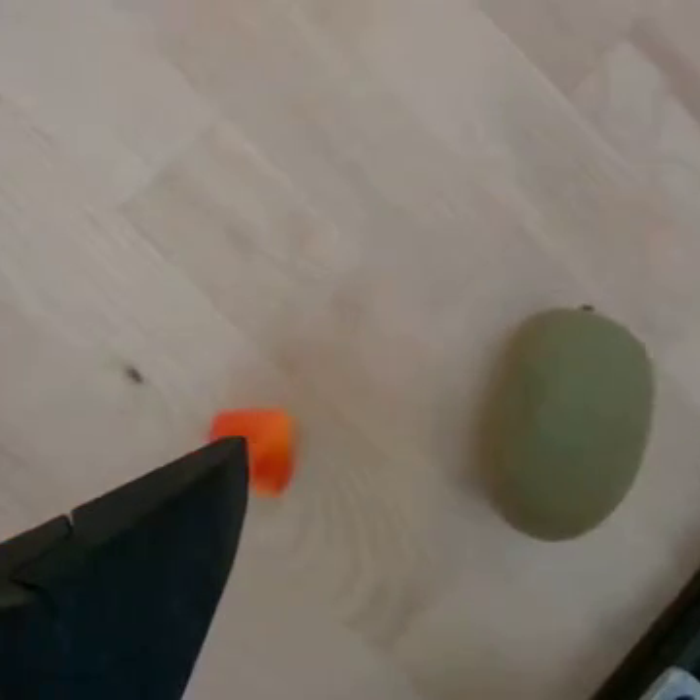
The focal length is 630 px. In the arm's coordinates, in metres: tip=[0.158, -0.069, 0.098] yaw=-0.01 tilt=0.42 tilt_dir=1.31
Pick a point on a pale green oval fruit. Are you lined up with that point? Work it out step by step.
Pale green oval fruit: pixel (564, 420)
Where the gripper would land: (411, 419)
Error right in the picture: about 0.041 m
Error up in the picture: about 0.002 m
Picture right, in the arm's axes = (cos(yaw), sin(yaw)) = (cos(-0.01), sin(-0.01)) = (1.000, -0.010)
Picture up, in the arm's axes = (-sin(yaw), cos(yaw)) = (0.010, 1.000)
Move = error right * picture right + error up * picture up = 0.041 * (1.000, -0.010) + 0.002 * (0.010, 1.000) = (0.041, 0.002) m
New position = tip + move = (0.158, -0.069) + (0.041, 0.002) = (0.199, -0.067) m
Distance to move = sqrt(0.041^2 + 0.002^2) = 0.041 m
Lined up (within 0.02 m)? 0.041 >= 0.02, so no
